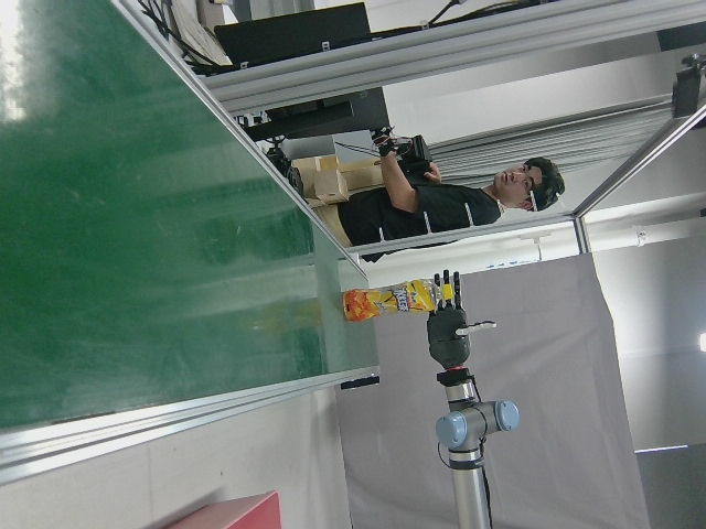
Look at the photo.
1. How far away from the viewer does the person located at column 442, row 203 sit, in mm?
1882
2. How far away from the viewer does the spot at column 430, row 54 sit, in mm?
631
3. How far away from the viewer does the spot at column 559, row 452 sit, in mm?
1597
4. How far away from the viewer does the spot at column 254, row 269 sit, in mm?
501
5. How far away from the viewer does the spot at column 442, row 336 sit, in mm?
1384
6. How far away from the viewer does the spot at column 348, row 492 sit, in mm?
1704
